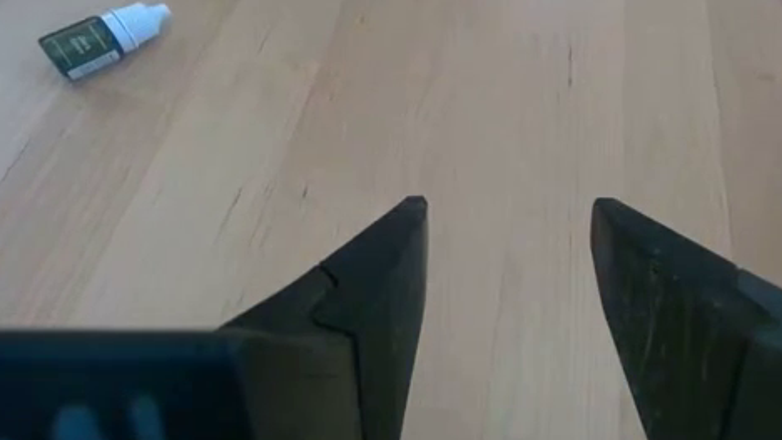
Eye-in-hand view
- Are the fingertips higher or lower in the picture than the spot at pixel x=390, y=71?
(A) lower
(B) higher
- A
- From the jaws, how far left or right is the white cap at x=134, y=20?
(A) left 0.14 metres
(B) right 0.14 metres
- A
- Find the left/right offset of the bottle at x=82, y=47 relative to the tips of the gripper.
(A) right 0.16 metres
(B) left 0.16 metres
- B
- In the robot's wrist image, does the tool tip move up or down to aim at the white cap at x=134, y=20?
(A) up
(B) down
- A
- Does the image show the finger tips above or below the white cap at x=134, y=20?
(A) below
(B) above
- A
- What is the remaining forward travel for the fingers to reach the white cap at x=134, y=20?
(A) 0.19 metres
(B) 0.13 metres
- B
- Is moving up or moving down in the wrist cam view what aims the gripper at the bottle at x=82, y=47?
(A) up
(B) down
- A
